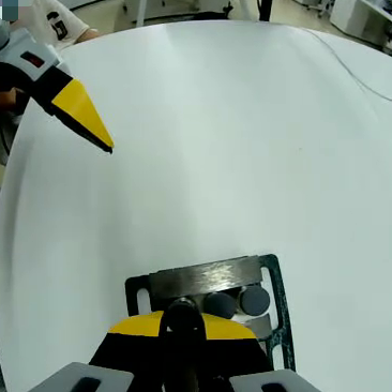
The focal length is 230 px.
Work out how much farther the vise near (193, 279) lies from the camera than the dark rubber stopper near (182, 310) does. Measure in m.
0.031
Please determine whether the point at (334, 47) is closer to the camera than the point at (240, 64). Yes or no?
No.
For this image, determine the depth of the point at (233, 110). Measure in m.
0.270
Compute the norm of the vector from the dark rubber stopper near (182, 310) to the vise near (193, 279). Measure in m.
0.032
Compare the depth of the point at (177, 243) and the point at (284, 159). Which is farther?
point at (284, 159)
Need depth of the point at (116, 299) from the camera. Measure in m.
0.178
